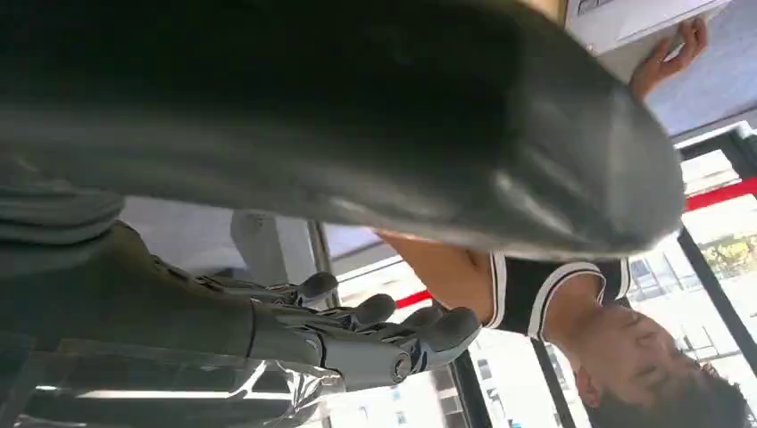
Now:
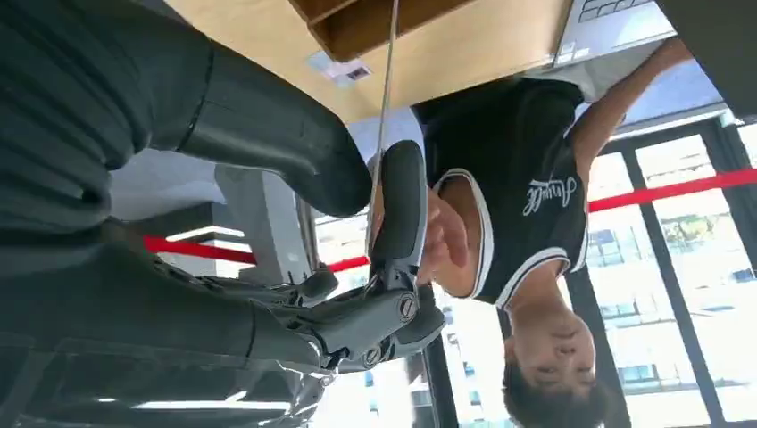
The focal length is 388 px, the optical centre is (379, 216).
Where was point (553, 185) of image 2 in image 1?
hidden
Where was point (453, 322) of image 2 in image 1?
[490, 374]
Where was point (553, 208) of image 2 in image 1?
hidden
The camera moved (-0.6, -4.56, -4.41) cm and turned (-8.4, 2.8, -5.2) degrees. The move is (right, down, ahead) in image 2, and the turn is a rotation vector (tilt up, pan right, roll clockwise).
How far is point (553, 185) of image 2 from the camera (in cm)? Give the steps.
Same point in image 1: hidden, so can't triangulate
Depth by eye ≈ 70.9 cm
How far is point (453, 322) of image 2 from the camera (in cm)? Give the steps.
Same point in image 1: (490, 374)
Lens distortion: small
With the camera's turn undone = (490, 374) rotated by (8.4, -2.8, 5.2) degrees = (454, 318)
Shift in y = 318 - 322 = -4 px, too small to triangulate
Depth by eye ≈ 350.5 cm
